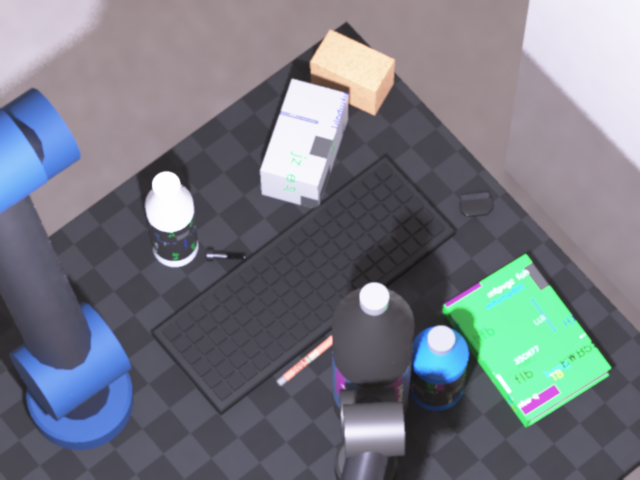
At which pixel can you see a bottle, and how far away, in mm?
(438, 368), 2632 mm

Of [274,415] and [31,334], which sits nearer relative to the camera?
[31,334]

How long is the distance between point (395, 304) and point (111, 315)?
1.426ft

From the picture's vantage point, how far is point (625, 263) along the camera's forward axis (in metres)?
3.676

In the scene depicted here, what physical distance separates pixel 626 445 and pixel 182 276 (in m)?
0.557

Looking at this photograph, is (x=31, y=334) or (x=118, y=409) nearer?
(x=31, y=334)

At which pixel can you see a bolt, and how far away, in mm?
(221, 255), 2801 mm

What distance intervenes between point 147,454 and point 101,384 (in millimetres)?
146

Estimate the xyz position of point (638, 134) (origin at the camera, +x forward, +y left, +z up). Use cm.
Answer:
(333.1, -44.9, 14.9)

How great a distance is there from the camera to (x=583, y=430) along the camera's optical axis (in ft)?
8.931

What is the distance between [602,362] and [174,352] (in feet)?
1.626

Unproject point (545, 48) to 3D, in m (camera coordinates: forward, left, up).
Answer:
(3.414, -0.325, 0.276)

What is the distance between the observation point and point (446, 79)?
12.872ft

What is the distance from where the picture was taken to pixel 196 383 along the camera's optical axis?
2.734m

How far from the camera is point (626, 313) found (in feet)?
12.310

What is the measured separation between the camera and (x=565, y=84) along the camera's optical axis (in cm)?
343.5

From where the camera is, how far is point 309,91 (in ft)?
9.267

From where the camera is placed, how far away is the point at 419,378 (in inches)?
104.78

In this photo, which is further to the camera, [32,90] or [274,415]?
[274,415]
